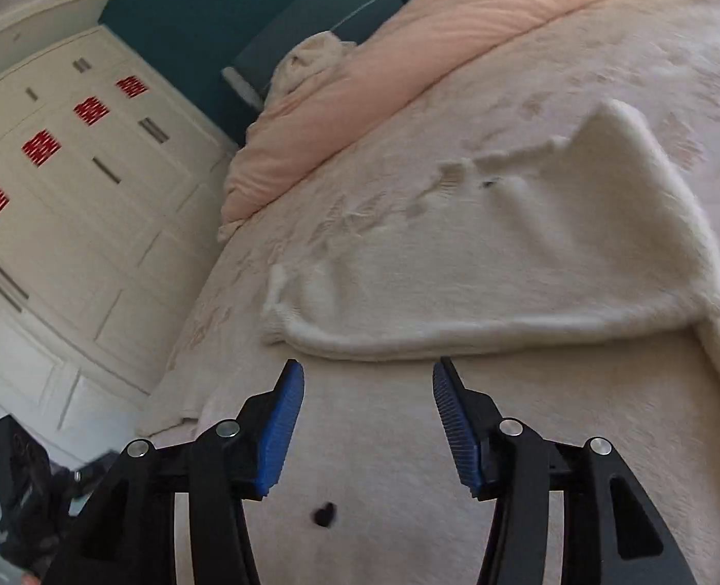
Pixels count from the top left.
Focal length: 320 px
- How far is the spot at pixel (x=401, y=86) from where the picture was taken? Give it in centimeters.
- 59.3 cm
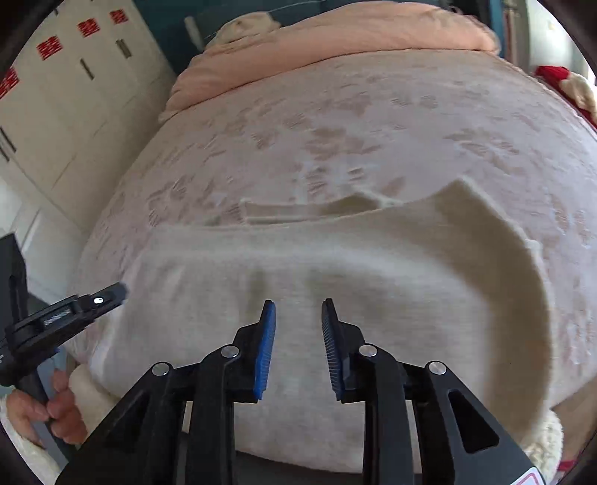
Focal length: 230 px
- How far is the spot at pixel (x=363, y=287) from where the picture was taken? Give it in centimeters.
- 19.5 cm
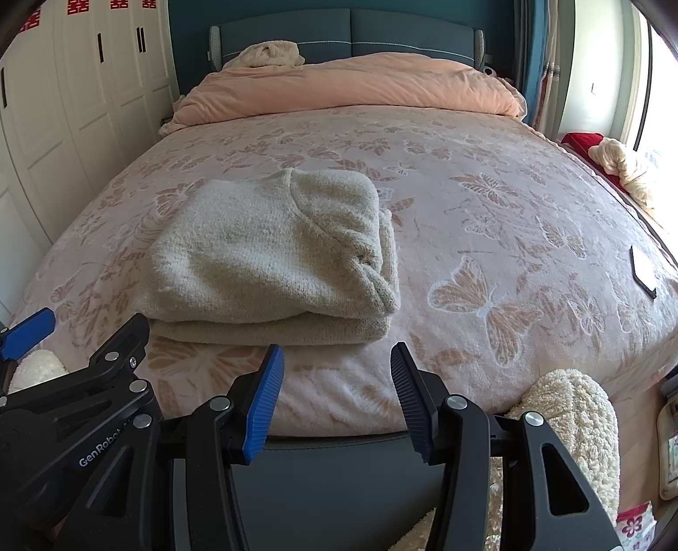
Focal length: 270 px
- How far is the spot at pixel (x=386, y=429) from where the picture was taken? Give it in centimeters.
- 20.7 cm
